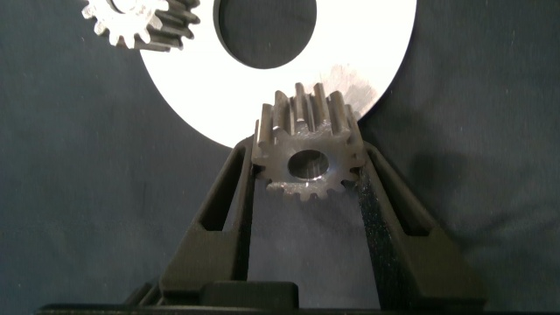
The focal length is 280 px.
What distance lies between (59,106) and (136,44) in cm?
10.2

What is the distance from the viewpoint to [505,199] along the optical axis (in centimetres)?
15.3

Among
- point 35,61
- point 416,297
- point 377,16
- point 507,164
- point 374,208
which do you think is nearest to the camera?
point 416,297

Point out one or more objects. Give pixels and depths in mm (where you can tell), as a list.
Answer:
- smaller gear (305, 153)
- white plate (367, 60): 133 mm

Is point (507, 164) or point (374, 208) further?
point (507, 164)

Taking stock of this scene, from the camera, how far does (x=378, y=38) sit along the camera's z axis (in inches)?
5.11

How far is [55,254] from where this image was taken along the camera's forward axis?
0.213m

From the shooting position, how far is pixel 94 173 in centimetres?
18.7

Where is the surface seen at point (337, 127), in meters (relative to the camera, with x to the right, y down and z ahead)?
(0.020, -0.011, 0.100)

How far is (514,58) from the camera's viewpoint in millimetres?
134

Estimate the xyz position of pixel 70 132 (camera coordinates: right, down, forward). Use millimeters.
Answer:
(-136, -16, 182)

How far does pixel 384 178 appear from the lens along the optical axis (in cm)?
9.9

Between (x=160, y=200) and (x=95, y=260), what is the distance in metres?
0.079

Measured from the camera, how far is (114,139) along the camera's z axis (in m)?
0.178

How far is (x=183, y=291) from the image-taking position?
0.209 feet

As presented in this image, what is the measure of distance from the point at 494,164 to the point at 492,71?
0.160 ft

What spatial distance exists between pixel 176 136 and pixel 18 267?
0.183 meters

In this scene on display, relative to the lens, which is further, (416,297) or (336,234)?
(336,234)
